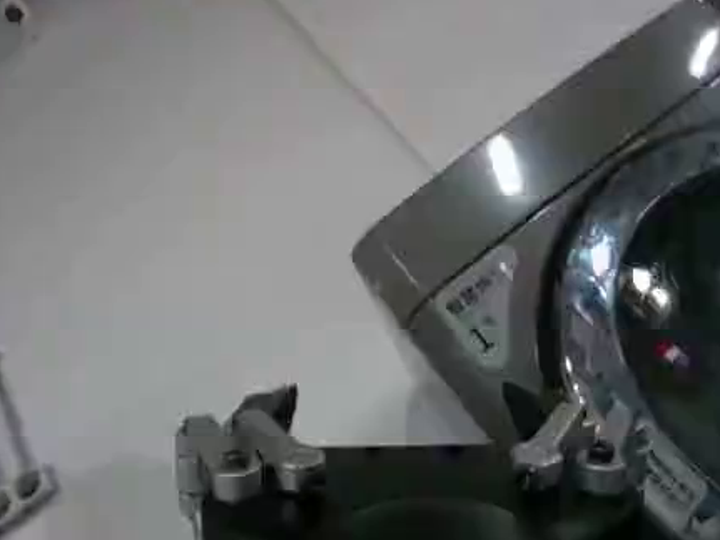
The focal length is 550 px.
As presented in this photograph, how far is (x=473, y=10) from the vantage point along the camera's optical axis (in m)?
1.832

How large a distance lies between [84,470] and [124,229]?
2.335 ft

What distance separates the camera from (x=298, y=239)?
1618 mm

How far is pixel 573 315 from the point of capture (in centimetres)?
65.3

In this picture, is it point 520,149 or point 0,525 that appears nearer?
point 520,149

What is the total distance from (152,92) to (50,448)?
1201 millimetres

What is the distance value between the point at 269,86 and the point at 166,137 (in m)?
0.388

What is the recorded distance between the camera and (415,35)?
1835mm

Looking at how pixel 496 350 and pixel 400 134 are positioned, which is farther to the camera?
pixel 400 134

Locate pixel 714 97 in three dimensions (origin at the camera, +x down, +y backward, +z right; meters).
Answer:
(-0.237, -0.735, 0.488)

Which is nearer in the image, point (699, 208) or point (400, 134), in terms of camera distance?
point (699, 208)

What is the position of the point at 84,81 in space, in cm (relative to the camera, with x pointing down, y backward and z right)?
(-69.4, -205.5, -101.1)

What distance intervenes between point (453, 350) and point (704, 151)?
1.340 feet

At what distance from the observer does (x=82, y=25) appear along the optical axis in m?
2.179

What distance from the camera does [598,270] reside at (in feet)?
2.160

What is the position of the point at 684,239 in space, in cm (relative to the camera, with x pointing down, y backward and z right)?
(-3.9, -69.9, 42.2)

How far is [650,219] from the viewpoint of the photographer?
26.53 inches

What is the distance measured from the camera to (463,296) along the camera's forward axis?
0.707 meters

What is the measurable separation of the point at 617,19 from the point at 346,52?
87.6 cm

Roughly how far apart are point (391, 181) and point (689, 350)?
107.0cm

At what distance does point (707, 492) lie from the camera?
54.8 centimetres
